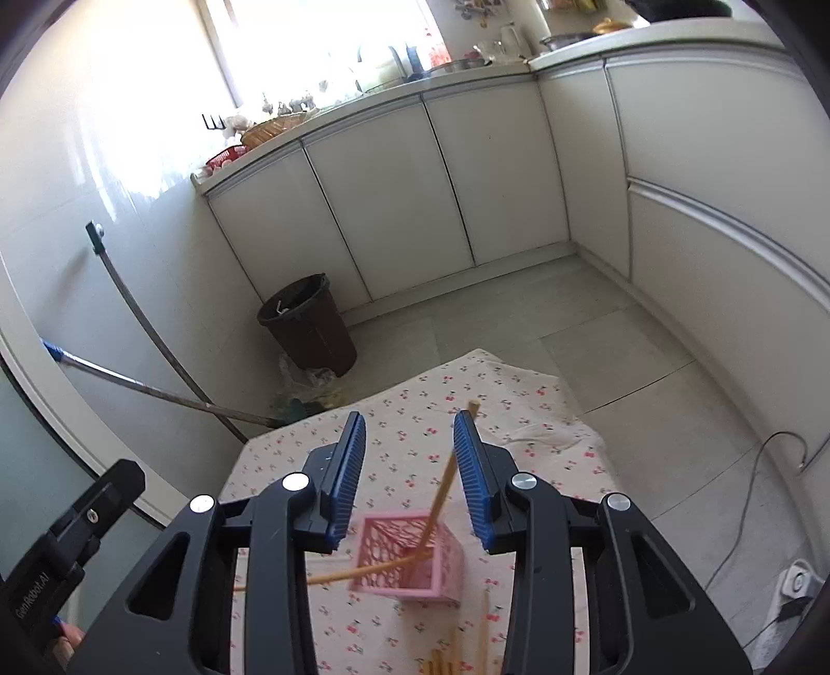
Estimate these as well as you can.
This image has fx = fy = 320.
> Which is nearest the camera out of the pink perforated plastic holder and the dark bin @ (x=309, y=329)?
the pink perforated plastic holder
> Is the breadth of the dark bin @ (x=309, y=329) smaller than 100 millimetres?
no
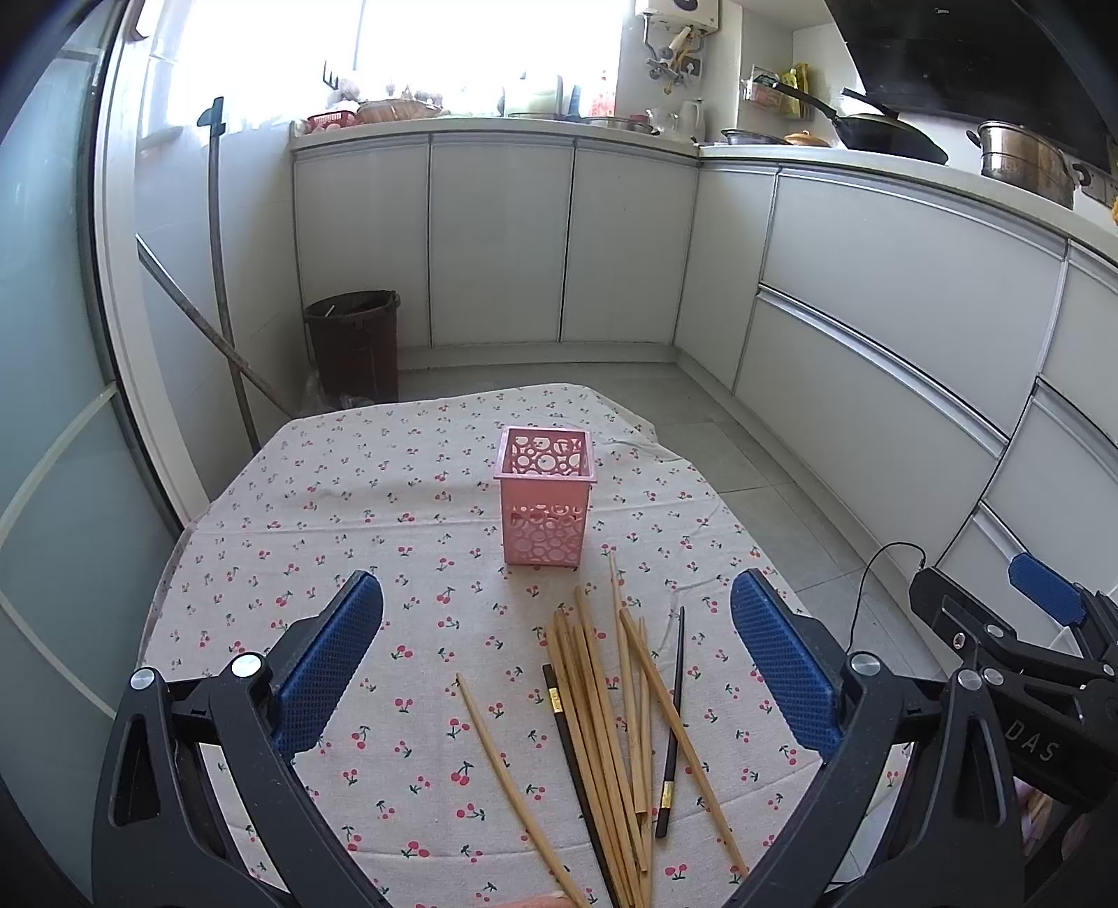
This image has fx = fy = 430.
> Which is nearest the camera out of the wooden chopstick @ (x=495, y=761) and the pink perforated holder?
the wooden chopstick
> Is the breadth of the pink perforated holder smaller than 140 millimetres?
yes
